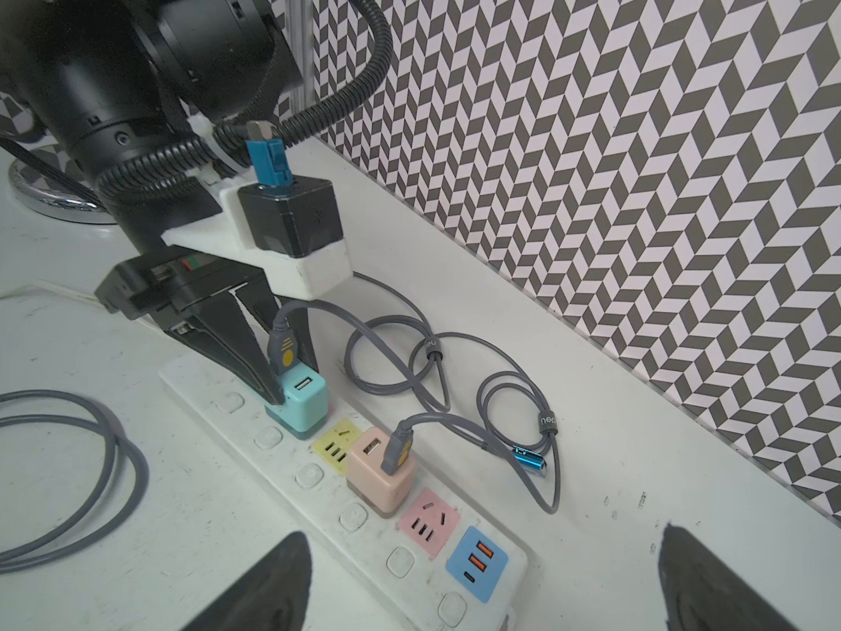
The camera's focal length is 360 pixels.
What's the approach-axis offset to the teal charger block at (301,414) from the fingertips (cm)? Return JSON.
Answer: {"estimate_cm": 14.4}
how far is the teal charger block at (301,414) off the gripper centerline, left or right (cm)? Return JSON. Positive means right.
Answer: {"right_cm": -11.6}
